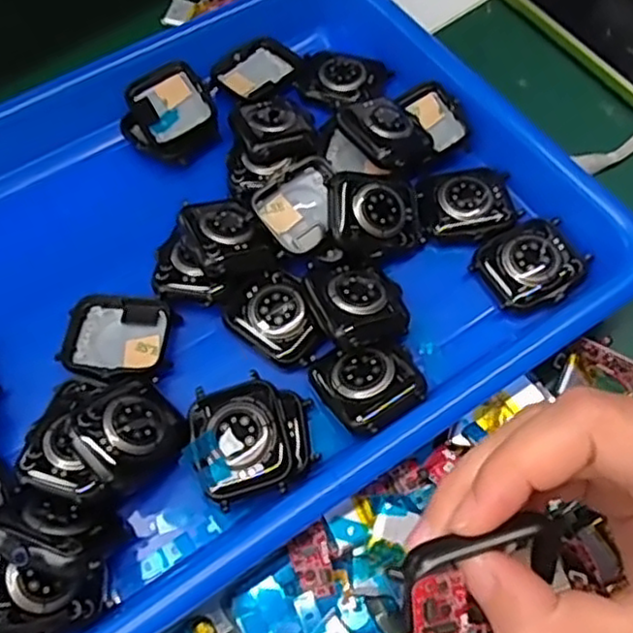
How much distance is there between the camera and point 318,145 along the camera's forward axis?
13.05 inches

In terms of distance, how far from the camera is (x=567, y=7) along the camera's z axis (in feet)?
1.68

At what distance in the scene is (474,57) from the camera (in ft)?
1.26

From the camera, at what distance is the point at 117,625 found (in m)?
0.24

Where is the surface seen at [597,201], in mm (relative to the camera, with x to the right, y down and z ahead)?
(121, -50, 296)

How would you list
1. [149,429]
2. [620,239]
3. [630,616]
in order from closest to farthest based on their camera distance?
[630,616] → [149,429] → [620,239]

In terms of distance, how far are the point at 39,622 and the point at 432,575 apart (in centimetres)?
14.0

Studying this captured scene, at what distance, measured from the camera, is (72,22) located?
3.868ft

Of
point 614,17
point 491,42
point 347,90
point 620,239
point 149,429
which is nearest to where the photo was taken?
point 149,429

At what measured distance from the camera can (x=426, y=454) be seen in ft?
0.91

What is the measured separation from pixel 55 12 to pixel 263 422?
111.8 cm

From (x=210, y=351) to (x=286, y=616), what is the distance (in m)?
0.11

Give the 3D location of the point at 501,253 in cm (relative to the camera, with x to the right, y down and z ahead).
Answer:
(8.0, -2.7, 29.9)

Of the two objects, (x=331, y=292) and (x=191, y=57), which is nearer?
(x=331, y=292)

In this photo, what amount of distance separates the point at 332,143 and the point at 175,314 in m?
0.12

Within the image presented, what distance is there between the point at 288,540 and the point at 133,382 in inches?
3.32

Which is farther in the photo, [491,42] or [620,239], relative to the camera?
[491,42]

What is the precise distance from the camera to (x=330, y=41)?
1.236ft

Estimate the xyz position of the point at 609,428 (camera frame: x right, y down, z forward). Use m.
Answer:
(0.069, 0.026, 0.164)

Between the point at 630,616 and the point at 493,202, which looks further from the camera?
the point at 493,202

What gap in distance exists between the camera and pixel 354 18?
14.50 inches

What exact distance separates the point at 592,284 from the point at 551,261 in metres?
0.02

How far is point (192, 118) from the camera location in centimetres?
33.8
